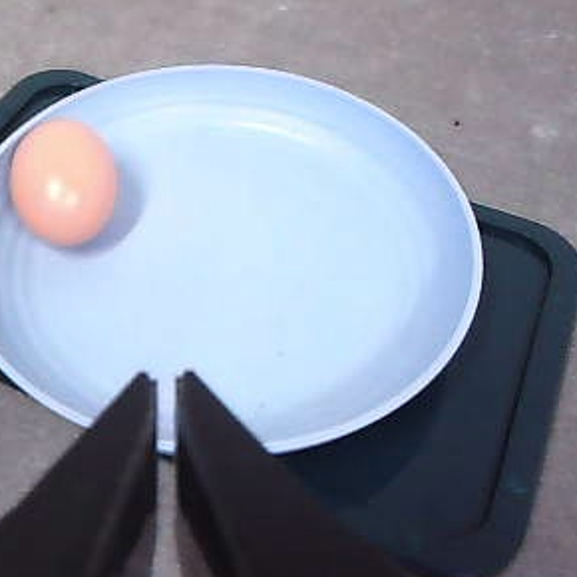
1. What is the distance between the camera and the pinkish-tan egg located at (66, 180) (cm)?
About 34.6 cm.
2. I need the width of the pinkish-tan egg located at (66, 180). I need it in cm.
Around 4.3 cm across.
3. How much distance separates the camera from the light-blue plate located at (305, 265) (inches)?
Depth: 14.1 in.
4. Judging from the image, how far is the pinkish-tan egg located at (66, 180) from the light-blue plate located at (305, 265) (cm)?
Straight line: 10.1 cm.
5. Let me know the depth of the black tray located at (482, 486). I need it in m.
It's 0.299 m away.
